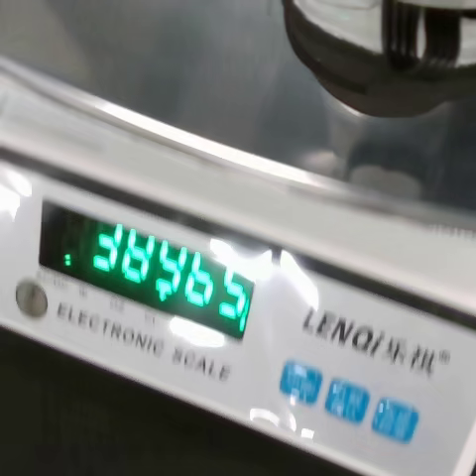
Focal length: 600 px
**Estimate the physical length of the display from the picture. Measure in m.**
0.074 m

**From where this photo was taken, how far away is the balance, in m?**
0.180 m

**Tell me how far into the scene the display sits, measured from the camera. Measure in m.**
0.196 m

